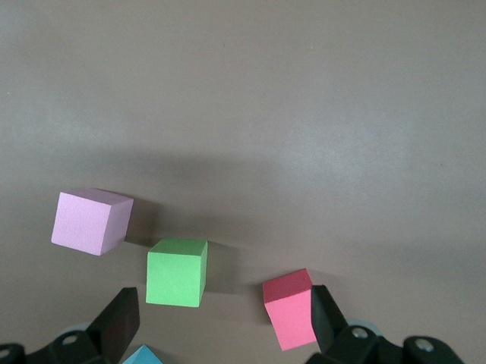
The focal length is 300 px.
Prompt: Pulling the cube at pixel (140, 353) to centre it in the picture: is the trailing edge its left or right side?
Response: Left.

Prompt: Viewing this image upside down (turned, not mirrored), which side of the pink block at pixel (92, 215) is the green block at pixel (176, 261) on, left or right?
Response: Left.

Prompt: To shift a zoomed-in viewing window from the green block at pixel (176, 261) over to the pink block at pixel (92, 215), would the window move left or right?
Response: Left.

